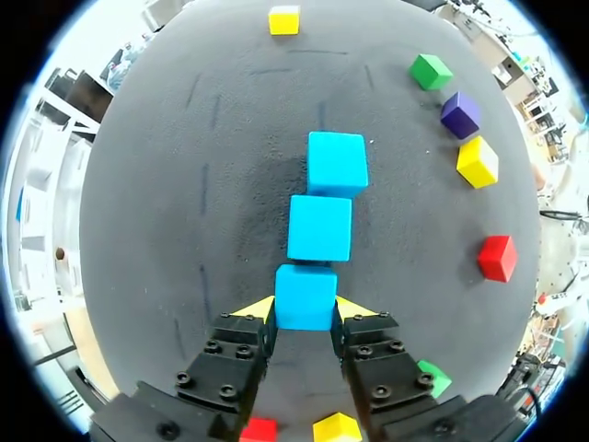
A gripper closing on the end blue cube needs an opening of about 0.030 m.
